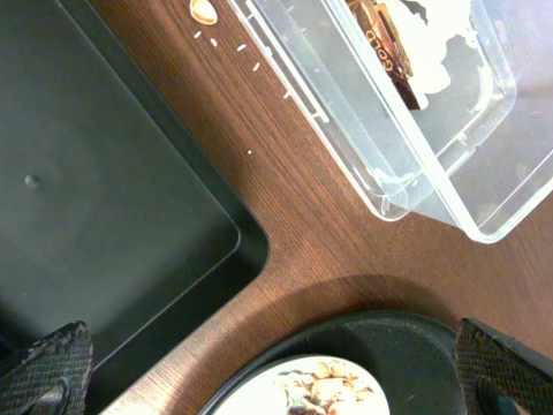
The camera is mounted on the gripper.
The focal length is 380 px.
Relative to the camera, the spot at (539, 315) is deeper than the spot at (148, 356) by 18.1 centimetres.
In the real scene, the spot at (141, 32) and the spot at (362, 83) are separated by 14.8 centimetres, point to point.
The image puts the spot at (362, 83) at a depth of 23.5 centimetres.
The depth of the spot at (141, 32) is 24.5 centimetres.
